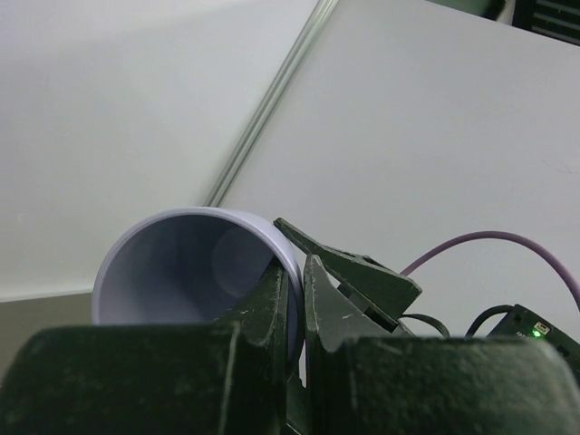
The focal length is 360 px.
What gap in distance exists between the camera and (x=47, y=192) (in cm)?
63.5

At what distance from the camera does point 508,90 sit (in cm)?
65.1

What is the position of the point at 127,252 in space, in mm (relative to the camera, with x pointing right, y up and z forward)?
(-64, -13, 135)

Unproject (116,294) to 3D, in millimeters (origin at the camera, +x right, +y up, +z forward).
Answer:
(-70, -30, 139)

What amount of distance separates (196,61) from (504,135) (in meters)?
0.617

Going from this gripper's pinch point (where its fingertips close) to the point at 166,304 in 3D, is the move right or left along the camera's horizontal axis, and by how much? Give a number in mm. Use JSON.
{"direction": "left", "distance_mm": 61}

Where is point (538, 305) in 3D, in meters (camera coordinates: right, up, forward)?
(0.420, -0.151, 0.602)

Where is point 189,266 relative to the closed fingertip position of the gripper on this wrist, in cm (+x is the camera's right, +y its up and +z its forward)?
(-5.3, -0.5, 2.7)

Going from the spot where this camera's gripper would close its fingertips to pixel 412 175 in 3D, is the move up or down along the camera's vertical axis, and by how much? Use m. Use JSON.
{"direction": "up", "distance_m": 0.107}

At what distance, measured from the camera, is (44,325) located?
2.180ft

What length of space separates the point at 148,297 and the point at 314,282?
3.38 inches

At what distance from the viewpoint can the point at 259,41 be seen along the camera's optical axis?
2.674ft

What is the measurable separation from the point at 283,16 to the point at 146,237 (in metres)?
0.843

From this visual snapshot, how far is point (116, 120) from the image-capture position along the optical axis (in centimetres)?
66.2

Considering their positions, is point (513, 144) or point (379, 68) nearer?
point (513, 144)

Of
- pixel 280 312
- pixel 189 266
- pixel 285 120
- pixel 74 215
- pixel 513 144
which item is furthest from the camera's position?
pixel 285 120

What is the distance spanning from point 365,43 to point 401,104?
177 millimetres

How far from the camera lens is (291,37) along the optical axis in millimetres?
885

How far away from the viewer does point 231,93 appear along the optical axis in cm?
83.9

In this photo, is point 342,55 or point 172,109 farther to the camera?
point 342,55

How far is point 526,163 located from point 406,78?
0.294 m

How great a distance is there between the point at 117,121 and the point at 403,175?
0.574 m

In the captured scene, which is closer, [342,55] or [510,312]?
[510,312]

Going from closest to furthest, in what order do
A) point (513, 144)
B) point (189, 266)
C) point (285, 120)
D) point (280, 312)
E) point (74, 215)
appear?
point (280, 312), point (189, 266), point (513, 144), point (74, 215), point (285, 120)

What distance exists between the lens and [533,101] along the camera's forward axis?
0.630 metres

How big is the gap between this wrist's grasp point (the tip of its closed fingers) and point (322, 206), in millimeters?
681

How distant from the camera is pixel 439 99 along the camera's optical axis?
0.711 meters
